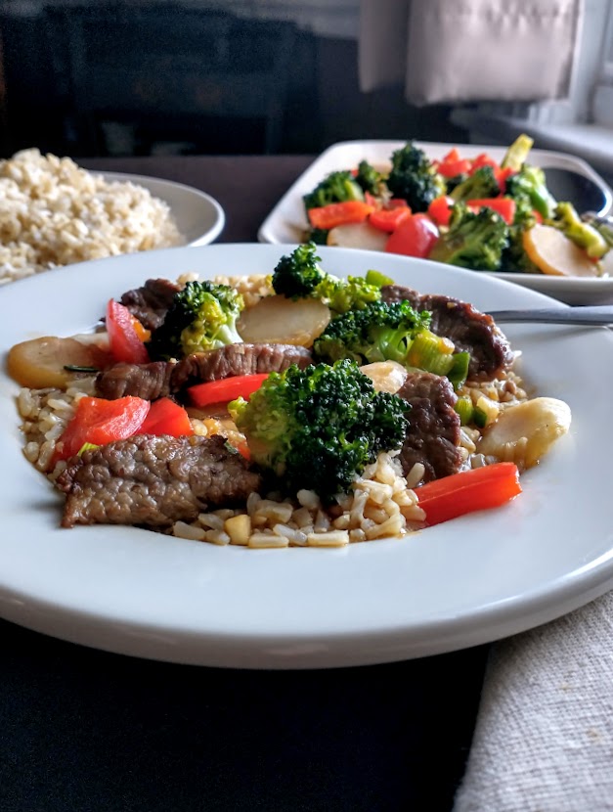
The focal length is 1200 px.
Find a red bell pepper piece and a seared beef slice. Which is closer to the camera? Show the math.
Red bell pepper piece: at (468, 491), depth: about 35.1 cm
Seared beef slice: at (196, 369), depth: about 40.6 cm
Comparison: 35.1 < 40.6
Answer: red bell pepper piece
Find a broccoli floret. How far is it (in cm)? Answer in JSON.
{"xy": [319, 427], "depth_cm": 36.1}
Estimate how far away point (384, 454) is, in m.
0.374
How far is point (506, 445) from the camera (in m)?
0.380
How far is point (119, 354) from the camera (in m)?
0.424
